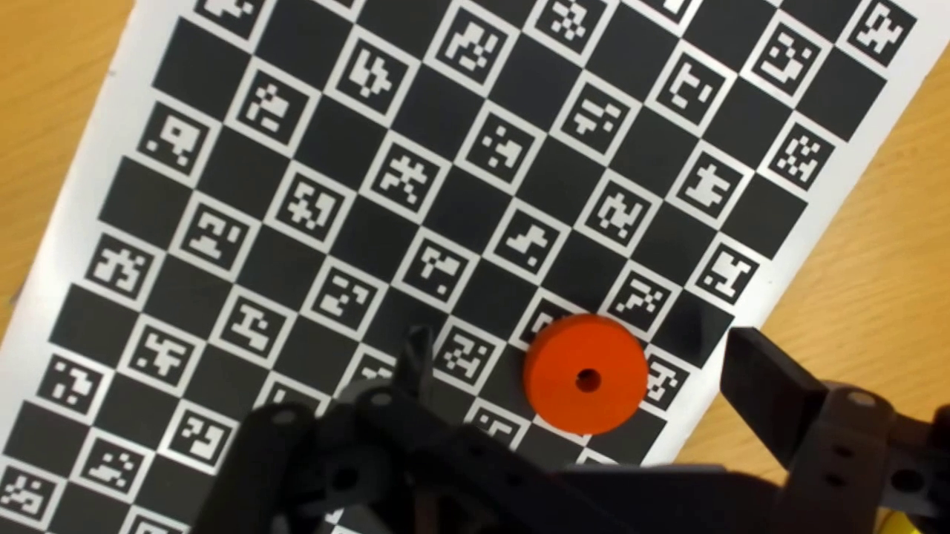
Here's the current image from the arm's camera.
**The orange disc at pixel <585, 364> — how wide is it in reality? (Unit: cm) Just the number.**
3.6

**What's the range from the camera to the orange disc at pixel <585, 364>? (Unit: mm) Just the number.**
160

